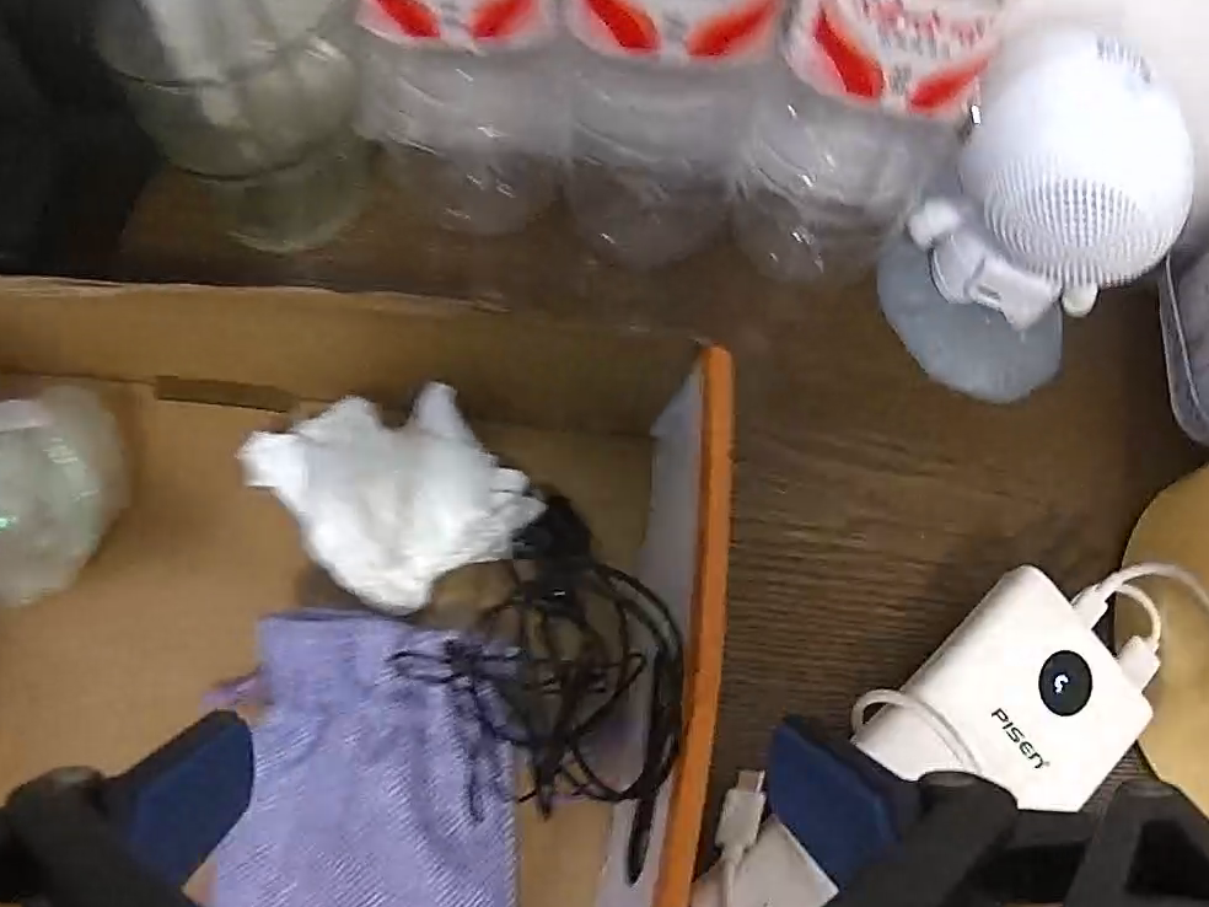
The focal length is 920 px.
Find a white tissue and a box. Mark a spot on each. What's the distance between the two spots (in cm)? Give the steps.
White tissue: pixel (392, 508), depth ~ 27.1 cm
Box: pixel (92, 675), depth ~ 28.5 cm
Difference across the image ~ 12.2 cm
Depth difference = 28.5 - 27.1 = 1.4 cm
Total distance = sqrt(difference across the image**2 + depth difference**2) = sqrt(12.2**2 + 1.4**2) = 12.3 cm
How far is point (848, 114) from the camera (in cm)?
24.0
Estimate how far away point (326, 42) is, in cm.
25.5
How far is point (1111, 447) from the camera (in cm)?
30.7
